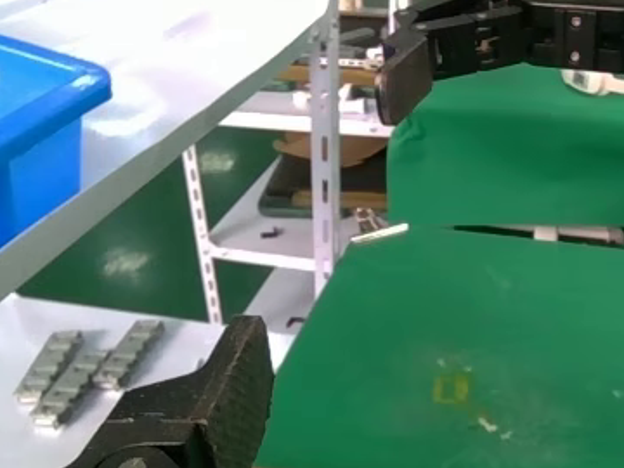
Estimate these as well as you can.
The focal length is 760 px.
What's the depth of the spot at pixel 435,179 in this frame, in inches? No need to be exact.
Approximately 57 inches

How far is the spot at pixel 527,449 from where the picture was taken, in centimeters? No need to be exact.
Approximately 60 centimeters

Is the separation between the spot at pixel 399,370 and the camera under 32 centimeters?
No

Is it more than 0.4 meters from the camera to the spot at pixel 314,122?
Yes

